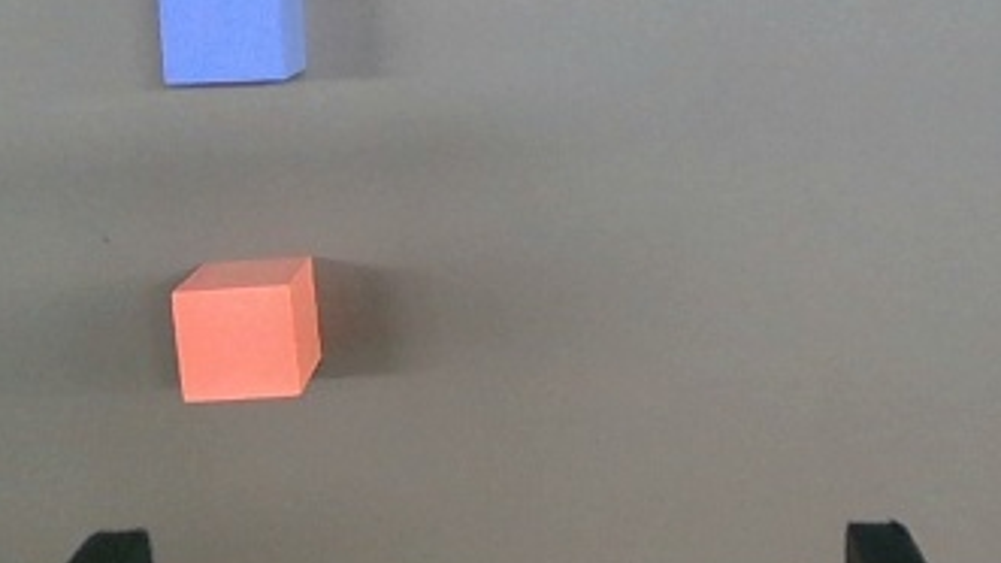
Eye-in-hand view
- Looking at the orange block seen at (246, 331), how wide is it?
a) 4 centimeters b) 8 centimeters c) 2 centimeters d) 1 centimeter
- b
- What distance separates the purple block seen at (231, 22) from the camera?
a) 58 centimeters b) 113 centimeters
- a
